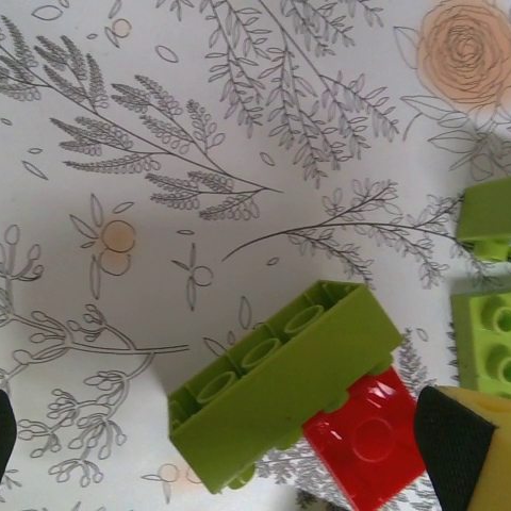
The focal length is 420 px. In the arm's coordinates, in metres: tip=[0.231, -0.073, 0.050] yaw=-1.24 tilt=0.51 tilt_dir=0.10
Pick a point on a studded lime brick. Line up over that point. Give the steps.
Studded lime brick: at (497, 325)
Going straight down, the gripper lands at: (204, 387)
Offset right in the picture ≈ 0.097 m
Offset up in the picture ≈ 0.012 m
Picture right, in the arm's axes = (cos(yaw), sin(yaw)) = (cos(-1.24), sin(-1.24)) = (0.325, -0.946)
Picture up, in the arm's axes = (-sin(yaw), cos(yaw)) = (0.946, 0.325)
Move = offset right × picture right + offset up × picture up = 0.097 × (0.325, -0.946) + 0.012 × (0.946, 0.325) = (0.043, -0.088) m
Goal = tip + move = (0.231, -0.073) + (0.043, -0.088) = (0.274, -0.161) m
Length of the move = √(0.043² + (-0.088)²) = 0.098 m
Lined up before moving (within 0.02 m)? 0.098 ≥ 0.02, so no
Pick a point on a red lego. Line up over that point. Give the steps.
Red lego: at (365, 444)
Going straight down, the gripper lands at: (204, 387)
Offset right in the picture ≈ 0.044 m
Offset up in the picture ≈ -0.017 m
Picture right, in the arm's axes = (cos(yaw), sin(yaw)) = (cos(-1.24), sin(-1.24)) = (0.325, -0.946)
Picture up, in the arm's axes = (-sin(yaw), cos(yaw)) = (0.946, 0.325)
Move = offset right × picture right + offset up × picture up = 0.044 × (0.325, -0.946) + (-0.017) × (0.946, 0.325) = (-0.002, -0.047) m
Goal = tip + move = (0.231, -0.073) + (-0.002, -0.047) = (0.229, -0.120) m
Length of the move = √((-0.002)² + (-0.047)²) = 0.047 m
Lined up before moving (within 0.02 m)? 0.047 ≥ 0.02, so no
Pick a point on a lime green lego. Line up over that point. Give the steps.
Lime green lego: at (247, 405)
Going straight down, the gripper lands at: (204, 387)
Offset right in the picture ≈ 0.010 m
Offset up in the picture ≈ -0.004 m
Picture right, in the arm's axes = (cos(yaw), sin(yaw)) = (cos(-1.24), sin(-1.24)) = (0.325, -0.946)
Picture up, in the arm's axes = (-sin(yaw), cos(yaw)) = (0.946, 0.325)
Move = offset right × picture right + offset up × picture up = 0.010 × (0.325, -0.946) + (-0.004) × (0.946, 0.325) = (-0.001, -0.011) m
Goal = tip + move = (0.231, -0.073) + (-0.001, -0.011) = (0.230, -0.084) m
Length of the move = √((-0.001)² + (-0.011)²) = 0.011 m
Lined up before moving (within 0.02 m)? 0.011 < 0.02, so yes
